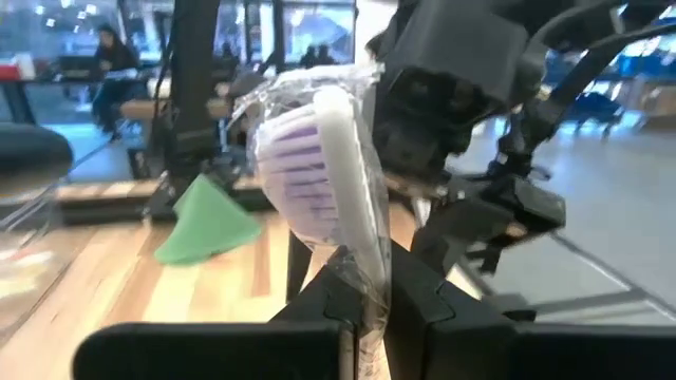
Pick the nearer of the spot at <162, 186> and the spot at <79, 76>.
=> The spot at <162, 186>.
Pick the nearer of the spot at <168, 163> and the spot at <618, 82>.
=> The spot at <168, 163>.
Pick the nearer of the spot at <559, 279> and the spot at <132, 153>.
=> The spot at <559, 279>.
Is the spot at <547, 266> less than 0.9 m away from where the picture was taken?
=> No.
